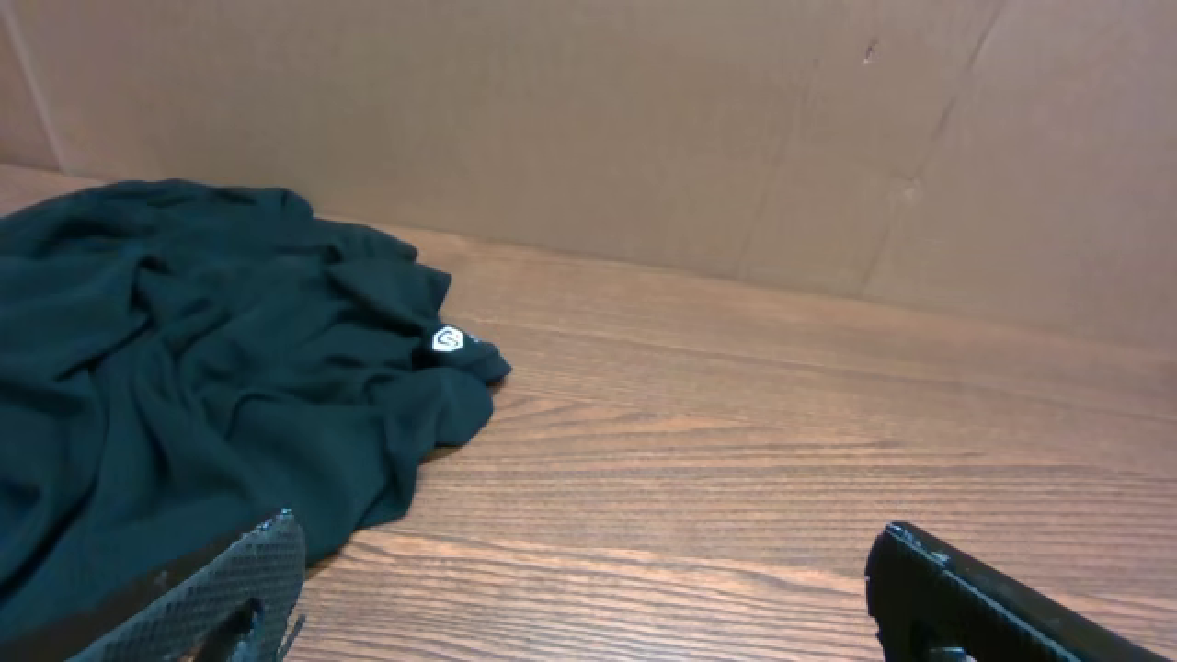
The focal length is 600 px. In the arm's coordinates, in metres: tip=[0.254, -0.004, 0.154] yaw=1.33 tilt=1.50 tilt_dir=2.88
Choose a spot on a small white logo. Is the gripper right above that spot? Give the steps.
Small white logo: pixel (447, 339)
Spot straight below the gripper: below the picture
Offset right in the picture ≈ -0.062 m
Offset up in the picture ≈ 0.249 m
Picture right, in the arm's axes = (cos(yaw), sin(yaw)) = (cos(1.33), sin(1.33)) = (0.238, 0.971)
Picture up, in the arm's axes = (-sin(yaw), cos(yaw)) = (-0.971, 0.238)
Move = offset right * picture right + offset up * picture up = -0.062 * (0.238, 0.971) + 0.249 * (-0.971, 0.238) = (-0.257, -0.001) m
New position = tip + move = (0.254, -0.004) + (-0.257, -0.001) = (-0.003, -0.005) m
Distance to move = sqrt((-0.257)^2 + (-0.001)^2) = 0.257 m
Lined up (within 0.02 m)? 0.257 >= 0.02, so no
